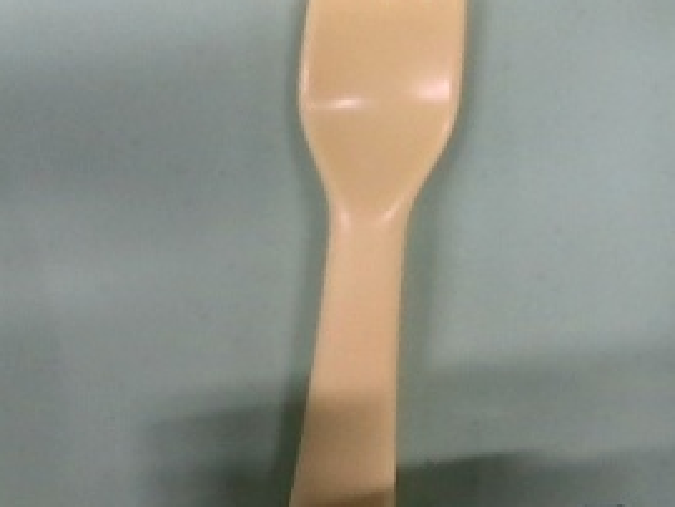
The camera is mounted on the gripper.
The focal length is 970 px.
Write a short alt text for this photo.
A pale orange, plastic-looking utensil on a plain grey-green surface, with its wide end cut off at the top.
the depth at the fork located at (367, 297)?
around 0.155 m
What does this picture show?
It shows a close view of a smooth, pale orange utensil with a narrow neck and a wider head, on a grey-green surface with dark shadows near the bottom.
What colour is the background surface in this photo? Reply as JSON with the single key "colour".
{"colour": "grey-green"}
